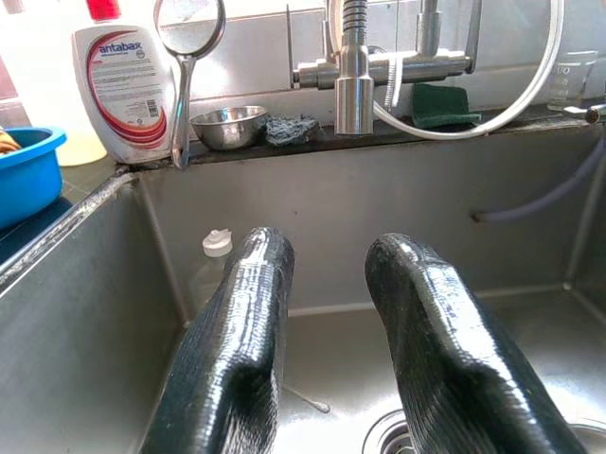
Do you know how wide the small bowl at (230, 128) is? (in m)

0.072

